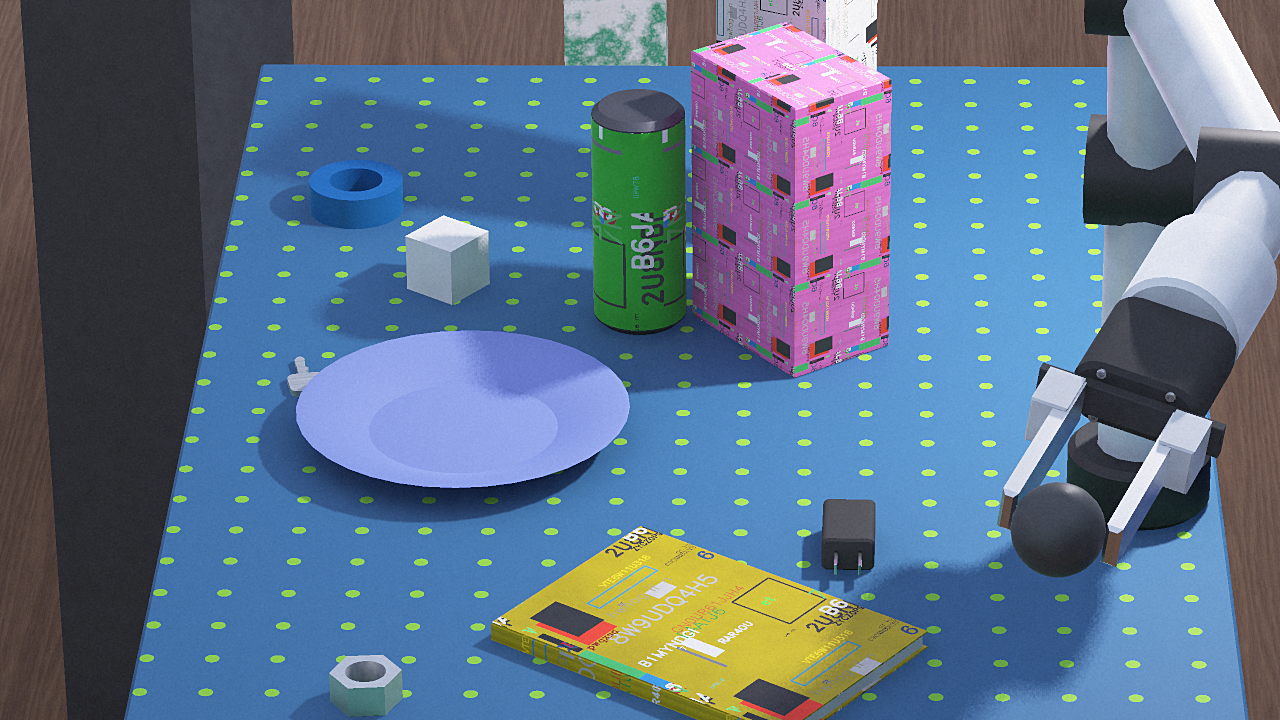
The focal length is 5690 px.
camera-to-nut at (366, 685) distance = 2.88 m.
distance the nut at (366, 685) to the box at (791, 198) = 0.44 m.
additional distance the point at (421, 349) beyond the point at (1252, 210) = 0.48 m.
